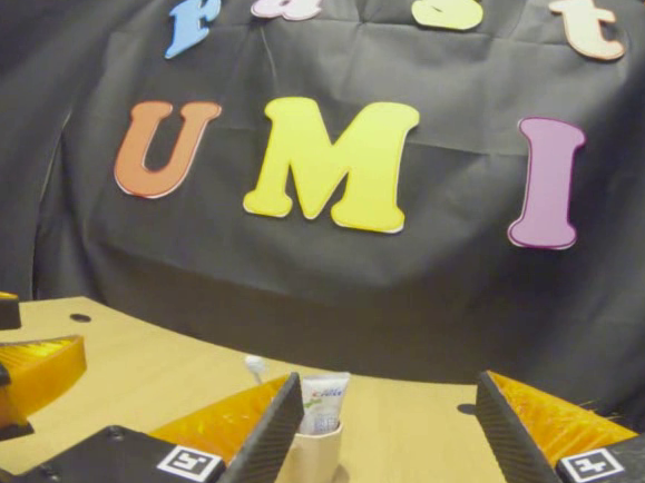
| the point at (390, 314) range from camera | 70.5 centimetres. |
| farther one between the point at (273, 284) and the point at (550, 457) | The point at (273, 284). |
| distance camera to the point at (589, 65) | 58.2 centimetres. |
